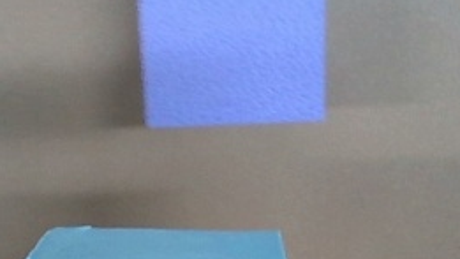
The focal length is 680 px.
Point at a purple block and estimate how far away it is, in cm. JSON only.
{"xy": [231, 11], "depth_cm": 21.3}
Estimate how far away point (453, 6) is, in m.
0.27
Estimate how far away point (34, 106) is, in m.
0.29
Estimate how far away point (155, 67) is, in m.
0.22
